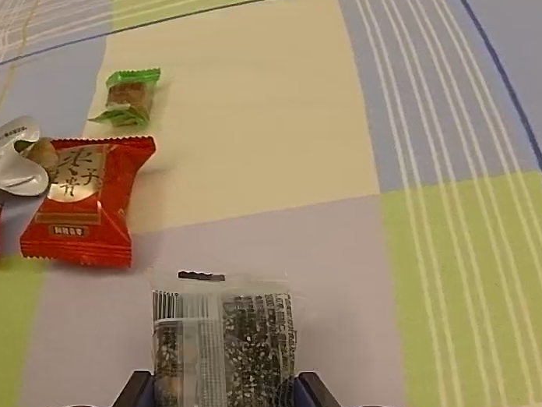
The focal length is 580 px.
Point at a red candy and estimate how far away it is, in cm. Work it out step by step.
Location: (80, 218)
Opposite edges: (73, 262), (99, 139)
Apparent size = sqrt((99 - 73)**2 + (262 - 139)**2) = 126 px
Real size ~ 5.4 cm
Depth = focal length * real size / apparent size = 580 * 5.4 / 126 = 24.9 cm
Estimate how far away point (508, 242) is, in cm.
20.1
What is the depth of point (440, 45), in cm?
27.6
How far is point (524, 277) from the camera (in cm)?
19.1
